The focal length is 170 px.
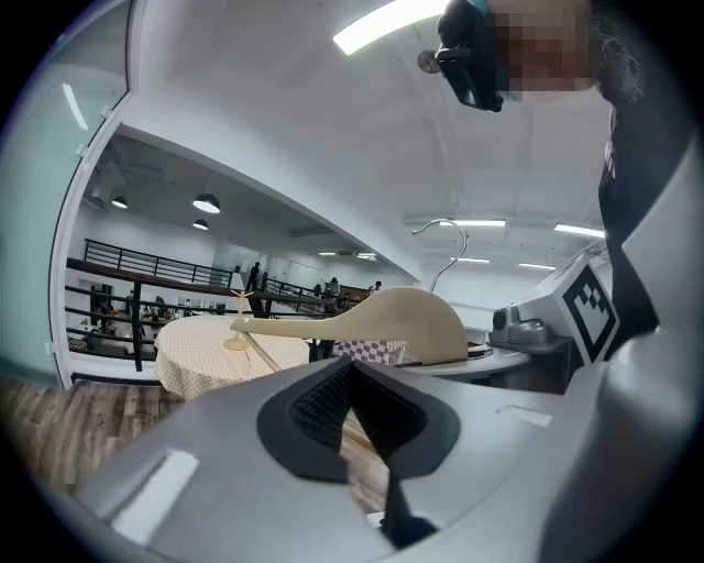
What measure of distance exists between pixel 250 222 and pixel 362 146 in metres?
5.591

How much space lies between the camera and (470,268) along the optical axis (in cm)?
567.1

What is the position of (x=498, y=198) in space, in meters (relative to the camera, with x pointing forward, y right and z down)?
(2.778, 3.265, -1.817)

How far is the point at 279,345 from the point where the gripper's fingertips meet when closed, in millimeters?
1201

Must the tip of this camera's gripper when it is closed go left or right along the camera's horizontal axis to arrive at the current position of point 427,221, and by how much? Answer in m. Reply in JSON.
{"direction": "right", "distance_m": 2.174}

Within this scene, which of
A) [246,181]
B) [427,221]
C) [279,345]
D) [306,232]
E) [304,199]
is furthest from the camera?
[306,232]

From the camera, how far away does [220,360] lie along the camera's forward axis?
26.87 inches

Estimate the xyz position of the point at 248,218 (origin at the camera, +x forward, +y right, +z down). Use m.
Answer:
(5.860, -4.250, -2.488)

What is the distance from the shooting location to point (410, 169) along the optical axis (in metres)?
2.891

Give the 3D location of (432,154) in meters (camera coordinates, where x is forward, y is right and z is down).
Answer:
(2.387, 1.431, -2.244)

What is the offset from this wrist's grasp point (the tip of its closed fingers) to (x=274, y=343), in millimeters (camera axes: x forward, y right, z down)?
(992, -580, 417)

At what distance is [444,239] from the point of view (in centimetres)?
510.5

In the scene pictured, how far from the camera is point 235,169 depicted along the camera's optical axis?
128.3 cm

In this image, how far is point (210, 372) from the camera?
0.569 meters

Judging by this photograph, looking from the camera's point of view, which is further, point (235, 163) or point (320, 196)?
point (320, 196)

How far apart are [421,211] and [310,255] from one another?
5.336 meters

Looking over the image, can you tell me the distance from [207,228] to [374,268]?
255.02 inches

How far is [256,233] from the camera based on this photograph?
636.8cm

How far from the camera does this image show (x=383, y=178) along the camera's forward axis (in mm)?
3298

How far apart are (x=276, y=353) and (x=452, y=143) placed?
3.638 m

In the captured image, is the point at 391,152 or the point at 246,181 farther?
the point at 391,152

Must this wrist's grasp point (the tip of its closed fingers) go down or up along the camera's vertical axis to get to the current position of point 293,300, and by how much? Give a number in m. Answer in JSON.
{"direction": "down", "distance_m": 0.233}

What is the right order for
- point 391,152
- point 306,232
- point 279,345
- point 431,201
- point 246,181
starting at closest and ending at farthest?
1. point 279,345
2. point 246,181
3. point 391,152
4. point 431,201
5. point 306,232

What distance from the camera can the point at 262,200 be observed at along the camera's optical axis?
16.001ft

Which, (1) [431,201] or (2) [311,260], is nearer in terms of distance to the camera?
(1) [431,201]

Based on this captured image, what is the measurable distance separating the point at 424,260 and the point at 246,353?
270.92 inches

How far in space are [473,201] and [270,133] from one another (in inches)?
165.53
